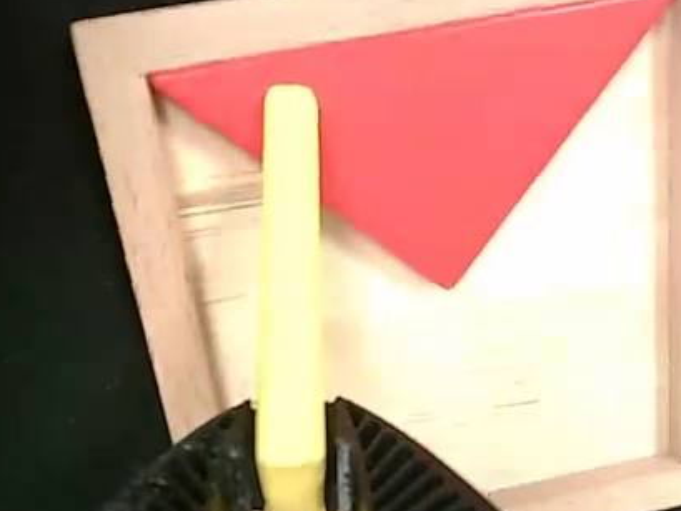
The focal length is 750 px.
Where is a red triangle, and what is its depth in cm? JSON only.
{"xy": [438, 122], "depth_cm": 14.4}
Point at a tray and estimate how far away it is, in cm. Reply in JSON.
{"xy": [130, 220], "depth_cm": 14.2}
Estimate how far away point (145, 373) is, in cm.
15.6
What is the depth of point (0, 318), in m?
0.15
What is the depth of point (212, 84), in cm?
13.6
